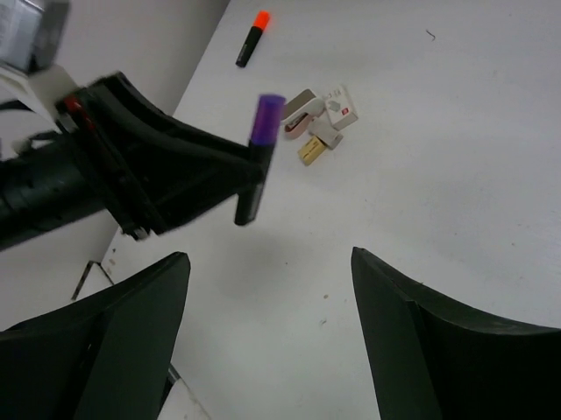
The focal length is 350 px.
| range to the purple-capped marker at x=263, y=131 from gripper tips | 12.0 cm |
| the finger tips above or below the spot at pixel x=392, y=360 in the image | above |
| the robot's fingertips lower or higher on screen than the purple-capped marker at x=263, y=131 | lower |
